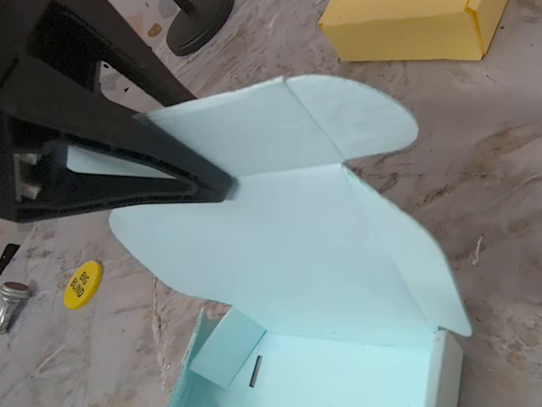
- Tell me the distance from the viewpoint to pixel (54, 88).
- Close to 16.1 cm.
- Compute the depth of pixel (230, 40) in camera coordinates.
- Estimated at 61.1 cm.
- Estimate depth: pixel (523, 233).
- It's roughly 23.8 cm from the lens.
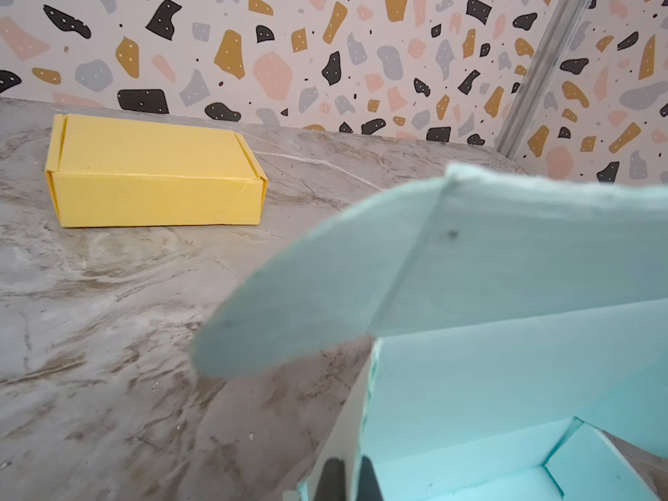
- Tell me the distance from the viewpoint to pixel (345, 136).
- Close to 60.6 cm.
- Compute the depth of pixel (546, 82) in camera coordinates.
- Estimated at 72.7 cm.
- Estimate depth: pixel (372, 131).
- It's roughly 67.5 cm from the lens.
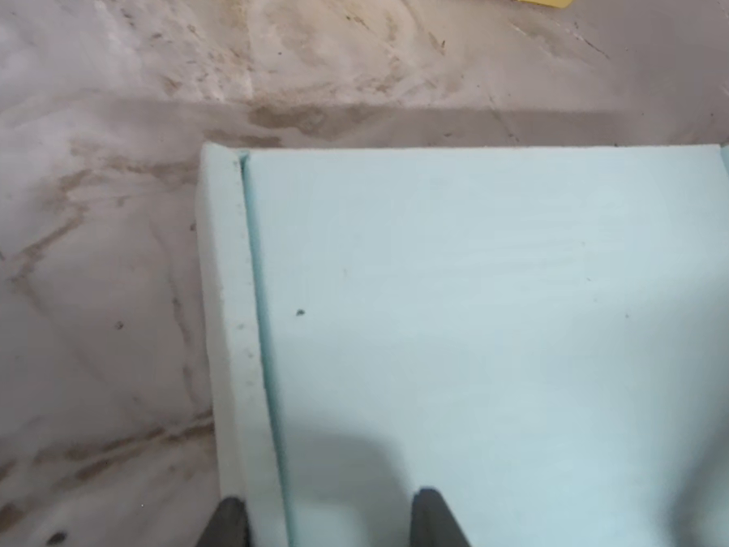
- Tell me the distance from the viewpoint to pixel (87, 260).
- Close to 12.7 cm.
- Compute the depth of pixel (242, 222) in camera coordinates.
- Estimated at 10.1 cm.
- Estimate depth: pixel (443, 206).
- It's roughly 12.0 cm from the lens.
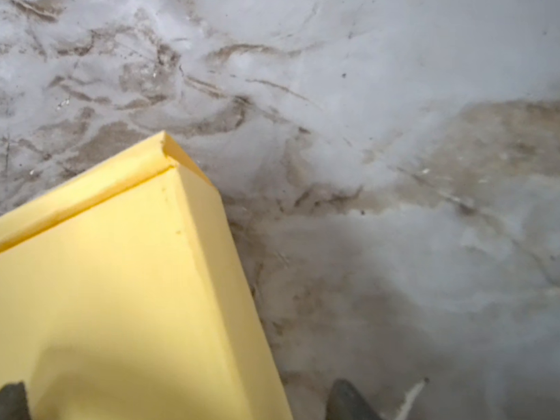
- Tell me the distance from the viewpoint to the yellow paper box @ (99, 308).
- Close to 9.7 cm.
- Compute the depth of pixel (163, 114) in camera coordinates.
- Estimated at 15.6 cm.
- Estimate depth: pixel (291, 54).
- It's roughly 15.3 cm from the lens.
